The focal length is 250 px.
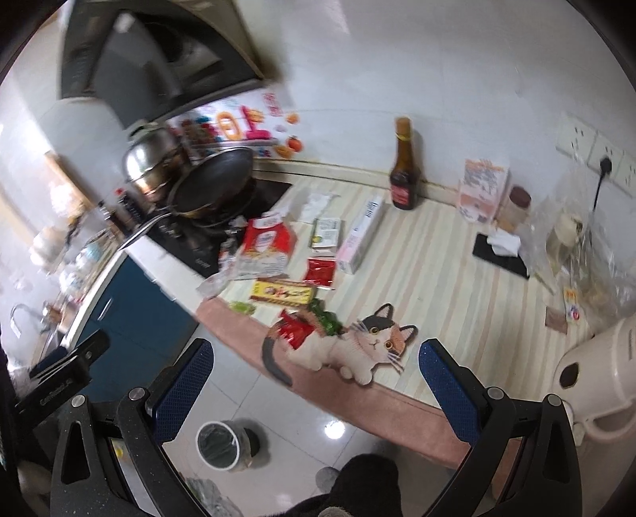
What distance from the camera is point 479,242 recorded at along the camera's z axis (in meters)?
0.481

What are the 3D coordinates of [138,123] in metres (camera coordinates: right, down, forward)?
(-0.841, -0.685, 0.779)

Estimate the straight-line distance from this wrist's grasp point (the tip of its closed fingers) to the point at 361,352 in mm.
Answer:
328

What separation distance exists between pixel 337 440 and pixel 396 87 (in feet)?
4.247

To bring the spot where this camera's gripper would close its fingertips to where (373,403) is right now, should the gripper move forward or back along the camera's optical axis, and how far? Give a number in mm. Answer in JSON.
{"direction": "forward", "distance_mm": 241}

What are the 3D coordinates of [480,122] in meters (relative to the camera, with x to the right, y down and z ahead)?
(0.329, -0.296, 0.348)

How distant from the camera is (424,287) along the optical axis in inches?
18.46

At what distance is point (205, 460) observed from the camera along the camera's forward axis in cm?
77.2

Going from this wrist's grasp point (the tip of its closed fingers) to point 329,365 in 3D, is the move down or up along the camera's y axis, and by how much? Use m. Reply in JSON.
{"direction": "down", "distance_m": 0.139}

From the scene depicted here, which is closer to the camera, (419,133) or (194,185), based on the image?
(419,133)

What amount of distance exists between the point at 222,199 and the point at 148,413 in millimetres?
611

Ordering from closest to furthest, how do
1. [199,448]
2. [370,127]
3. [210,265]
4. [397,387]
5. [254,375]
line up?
1. [397,387]
2. [370,127]
3. [210,265]
4. [199,448]
5. [254,375]

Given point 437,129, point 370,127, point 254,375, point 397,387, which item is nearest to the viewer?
point 397,387

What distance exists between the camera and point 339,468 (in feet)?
2.813

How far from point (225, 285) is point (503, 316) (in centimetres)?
63.8

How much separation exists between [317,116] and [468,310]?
0.590 metres

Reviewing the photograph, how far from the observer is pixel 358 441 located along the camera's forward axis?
3.005 feet

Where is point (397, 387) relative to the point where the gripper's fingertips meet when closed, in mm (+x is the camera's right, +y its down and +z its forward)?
(138, 168, 247)

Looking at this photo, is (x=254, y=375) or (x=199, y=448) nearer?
(x=199, y=448)

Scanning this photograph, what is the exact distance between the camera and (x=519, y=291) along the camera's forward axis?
398mm

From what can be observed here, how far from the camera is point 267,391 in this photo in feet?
3.780

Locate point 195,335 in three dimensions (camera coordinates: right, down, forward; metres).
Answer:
(-0.802, 0.437, 1.452)

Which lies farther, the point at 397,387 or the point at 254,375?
the point at 254,375

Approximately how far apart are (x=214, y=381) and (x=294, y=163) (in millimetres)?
1234

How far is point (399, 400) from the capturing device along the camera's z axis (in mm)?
361

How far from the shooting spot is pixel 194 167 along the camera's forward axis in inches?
28.84

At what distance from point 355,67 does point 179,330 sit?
1.552 metres
